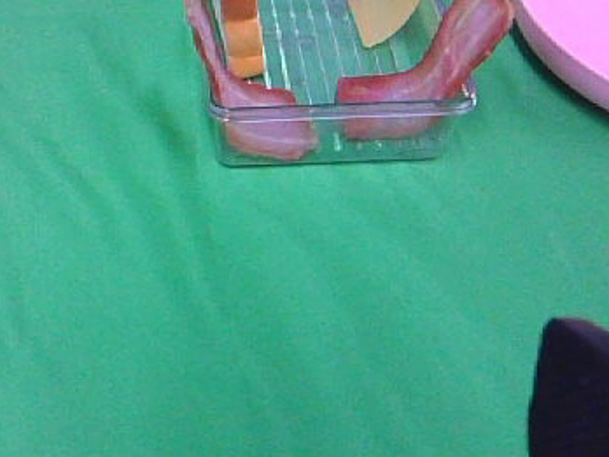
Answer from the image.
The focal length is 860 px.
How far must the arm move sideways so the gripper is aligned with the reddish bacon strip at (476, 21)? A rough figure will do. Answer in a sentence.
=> Measured sideways from the fingers, the position of the reddish bacon strip at (476, 21) is 15 cm right.
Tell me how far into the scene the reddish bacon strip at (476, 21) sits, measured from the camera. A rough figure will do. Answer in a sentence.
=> The estimated depth of the reddish bacon strip at (476, 21) from the camera is 43 cm.
